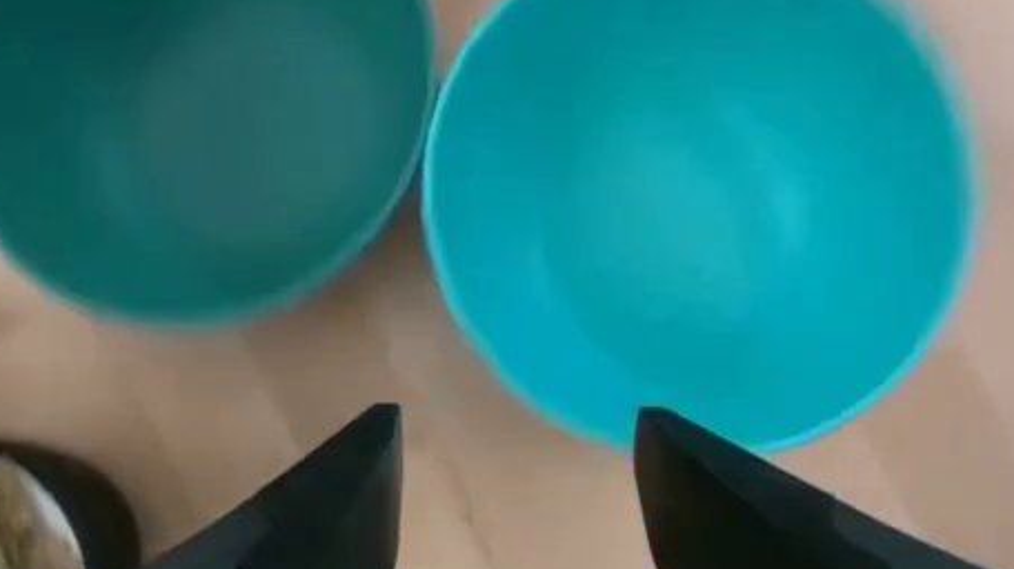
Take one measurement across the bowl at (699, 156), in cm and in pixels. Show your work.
True size ~ 16.6 cm
Opposite edges: (424, 177), (975, 202)
Apparent size = sqrt((975 - 424)**2 + (202 - 177)**2) = 552 px
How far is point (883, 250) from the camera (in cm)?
23.5
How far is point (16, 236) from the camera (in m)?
0.23
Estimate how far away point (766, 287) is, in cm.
26.5
